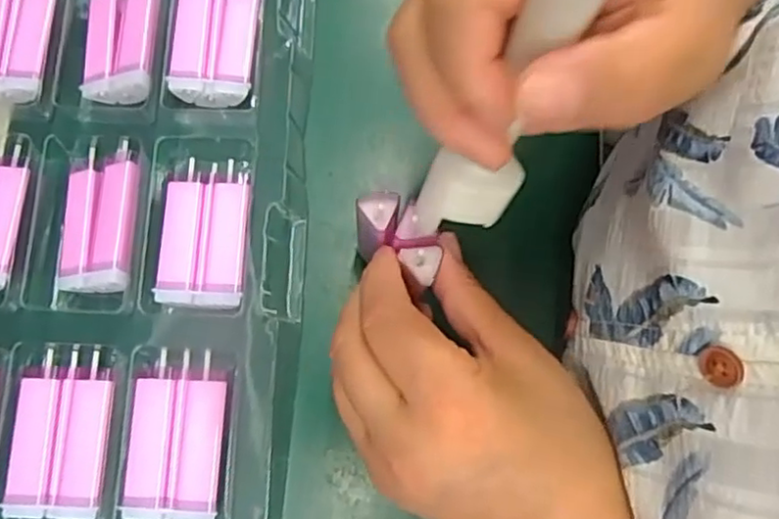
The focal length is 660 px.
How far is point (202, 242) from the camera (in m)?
0.301
